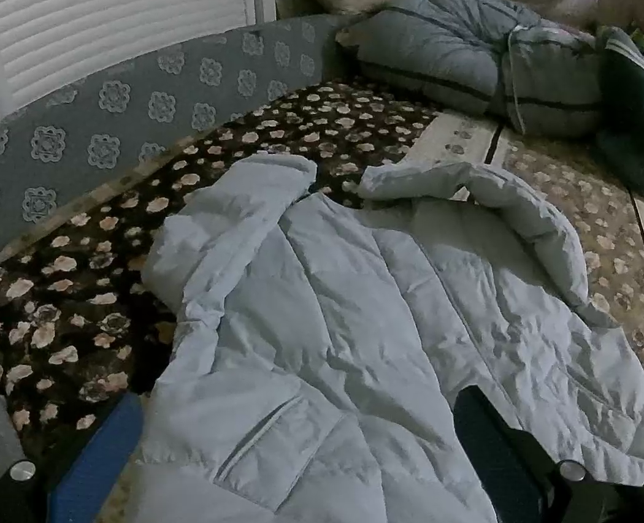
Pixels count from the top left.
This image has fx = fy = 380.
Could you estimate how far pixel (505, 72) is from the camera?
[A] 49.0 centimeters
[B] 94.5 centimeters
B
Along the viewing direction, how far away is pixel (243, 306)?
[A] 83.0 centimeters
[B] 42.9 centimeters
B
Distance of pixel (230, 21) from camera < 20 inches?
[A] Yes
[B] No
B
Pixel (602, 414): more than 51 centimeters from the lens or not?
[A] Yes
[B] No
B
